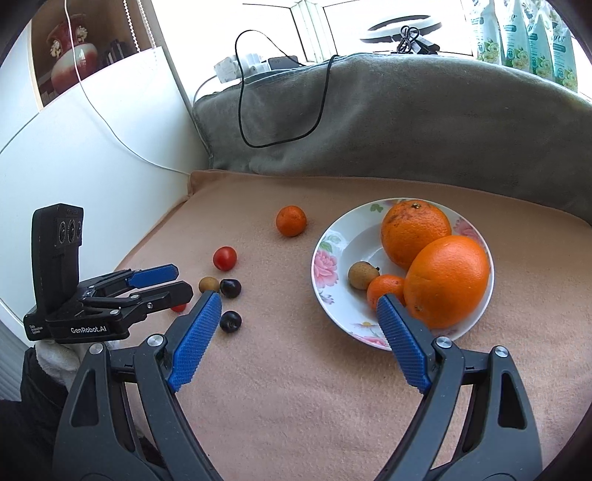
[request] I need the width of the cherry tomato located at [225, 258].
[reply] roughly 32 mm
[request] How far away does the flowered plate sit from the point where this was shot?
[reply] roughly 245 mm
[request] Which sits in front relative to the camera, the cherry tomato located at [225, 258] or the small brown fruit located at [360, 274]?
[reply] the small brown fruit
